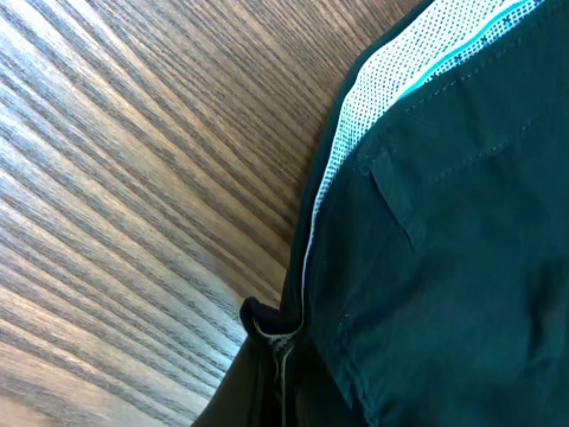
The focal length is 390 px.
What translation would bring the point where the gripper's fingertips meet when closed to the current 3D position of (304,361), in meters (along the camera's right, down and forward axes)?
(0.005, -0.005, -0.020)

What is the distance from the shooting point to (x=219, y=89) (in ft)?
0.379

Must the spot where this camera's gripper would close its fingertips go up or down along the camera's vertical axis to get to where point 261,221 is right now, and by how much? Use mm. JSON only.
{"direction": "up", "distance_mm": 31}

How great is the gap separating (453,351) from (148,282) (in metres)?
0.150

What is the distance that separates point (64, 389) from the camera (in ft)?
0.472

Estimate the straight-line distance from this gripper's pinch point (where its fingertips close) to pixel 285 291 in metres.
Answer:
0.059

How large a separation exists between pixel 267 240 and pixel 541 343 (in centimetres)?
16.8

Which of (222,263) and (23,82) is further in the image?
(222,263)

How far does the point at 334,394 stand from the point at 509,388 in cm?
20.4

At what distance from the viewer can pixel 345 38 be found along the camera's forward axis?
12.0 cm

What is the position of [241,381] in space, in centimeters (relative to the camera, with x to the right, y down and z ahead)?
(-0.8, 3.0, 6.8)

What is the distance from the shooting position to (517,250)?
0.574 ft

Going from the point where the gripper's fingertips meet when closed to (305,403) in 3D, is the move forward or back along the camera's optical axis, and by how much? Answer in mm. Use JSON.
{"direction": "back", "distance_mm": 35}

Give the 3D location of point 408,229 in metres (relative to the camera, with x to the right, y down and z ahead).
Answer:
(0.050, 0.006, 0.154)

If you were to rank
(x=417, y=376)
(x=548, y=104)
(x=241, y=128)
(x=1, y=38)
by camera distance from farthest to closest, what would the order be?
(x=417, y=376) > (x=548, y=104) > (x=241, y=128) > (x=1, y=38)

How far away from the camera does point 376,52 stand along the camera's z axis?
124mm

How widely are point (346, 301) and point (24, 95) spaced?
0.132m

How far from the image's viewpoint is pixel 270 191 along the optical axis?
135 millimetres

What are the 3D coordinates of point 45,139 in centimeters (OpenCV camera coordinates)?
(-6.7, -2.1, 10.7)

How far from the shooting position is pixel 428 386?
19.7 cm

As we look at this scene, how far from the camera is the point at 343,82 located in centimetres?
12.6

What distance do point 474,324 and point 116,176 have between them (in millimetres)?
173

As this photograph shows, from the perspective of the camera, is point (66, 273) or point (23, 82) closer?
point (23, 82)

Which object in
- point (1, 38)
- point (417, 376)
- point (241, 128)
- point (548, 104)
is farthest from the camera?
point (417, 376)

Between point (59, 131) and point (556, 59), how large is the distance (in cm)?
17.3

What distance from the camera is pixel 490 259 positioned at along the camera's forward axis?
172mm

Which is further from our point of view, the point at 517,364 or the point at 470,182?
the point at 517,364
